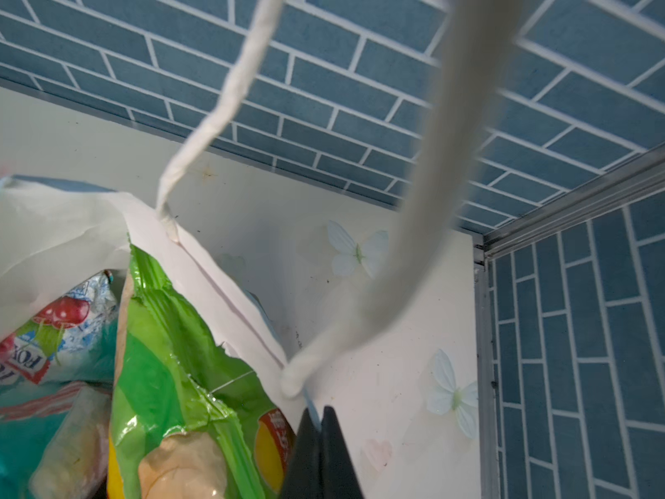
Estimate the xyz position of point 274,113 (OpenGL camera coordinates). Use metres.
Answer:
(-0.074, 0.157, -0.353)

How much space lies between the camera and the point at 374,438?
355mm

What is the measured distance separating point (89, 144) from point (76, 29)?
119 millimetres

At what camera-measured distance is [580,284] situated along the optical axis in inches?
16.01

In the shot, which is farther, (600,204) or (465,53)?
(600,204)

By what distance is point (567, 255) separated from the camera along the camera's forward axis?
0.43 m

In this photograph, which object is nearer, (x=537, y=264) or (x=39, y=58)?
(x=39, y=58)

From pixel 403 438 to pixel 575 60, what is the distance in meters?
0.42

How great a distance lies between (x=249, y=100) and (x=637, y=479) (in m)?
0.57

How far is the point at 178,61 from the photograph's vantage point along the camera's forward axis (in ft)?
1.01

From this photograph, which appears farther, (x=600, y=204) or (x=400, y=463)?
(x=600, y=204)

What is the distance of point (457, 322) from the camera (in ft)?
1.47

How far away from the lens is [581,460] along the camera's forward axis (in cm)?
34.8

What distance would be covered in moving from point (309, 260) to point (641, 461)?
1.363 ft

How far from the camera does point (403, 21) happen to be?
25.4 cm

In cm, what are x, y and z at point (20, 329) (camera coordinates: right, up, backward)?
(-20.8, -5.0, -17.1)

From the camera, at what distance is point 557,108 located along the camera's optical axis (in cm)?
30.9
